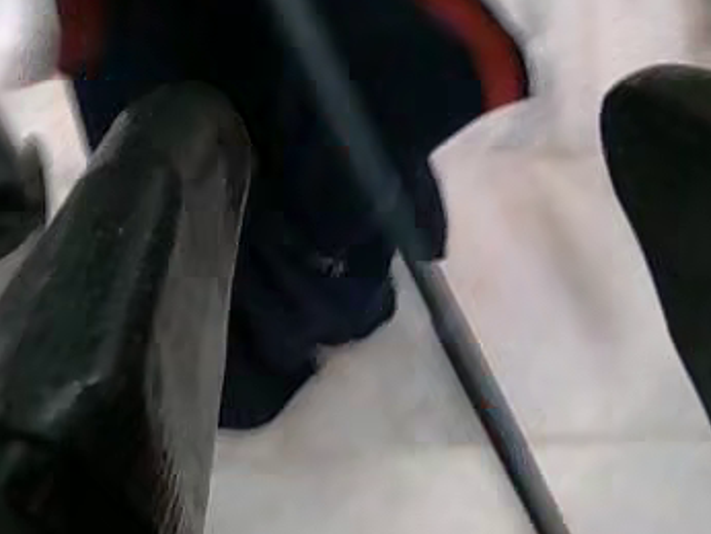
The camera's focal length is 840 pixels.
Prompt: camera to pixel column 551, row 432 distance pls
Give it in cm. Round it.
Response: 85

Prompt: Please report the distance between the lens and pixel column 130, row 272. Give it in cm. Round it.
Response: 7

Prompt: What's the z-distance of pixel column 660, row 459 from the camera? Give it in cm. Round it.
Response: 84

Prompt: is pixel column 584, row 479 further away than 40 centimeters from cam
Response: yes

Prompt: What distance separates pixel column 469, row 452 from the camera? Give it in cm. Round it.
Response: 85

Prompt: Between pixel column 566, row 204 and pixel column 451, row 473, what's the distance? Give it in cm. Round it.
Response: 32

